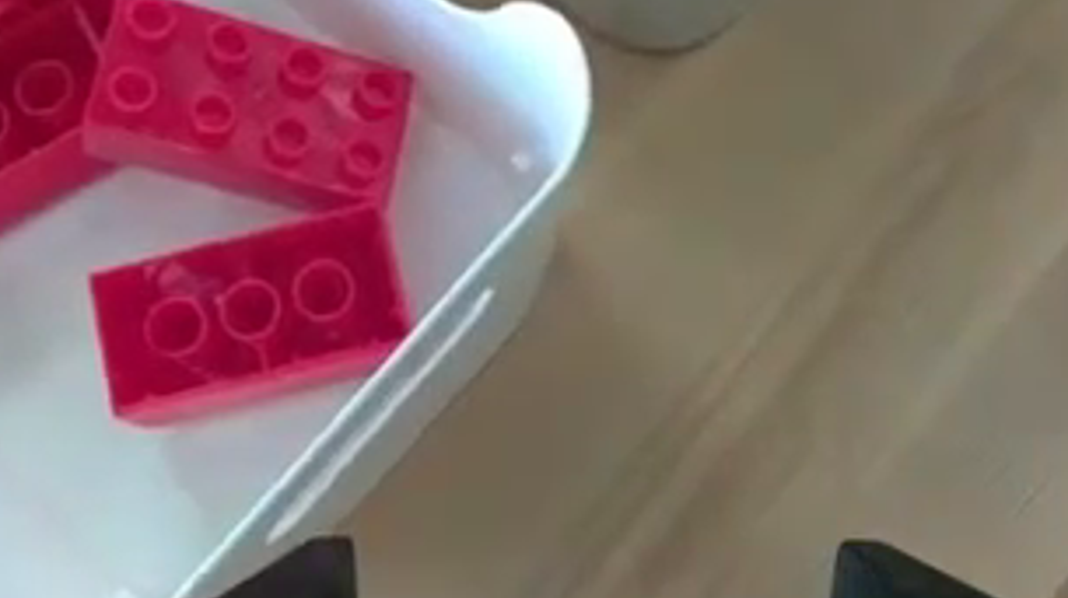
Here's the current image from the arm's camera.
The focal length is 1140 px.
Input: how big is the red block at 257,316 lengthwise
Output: 66mm
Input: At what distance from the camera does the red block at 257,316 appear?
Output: 246mm
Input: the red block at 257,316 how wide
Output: 34mm
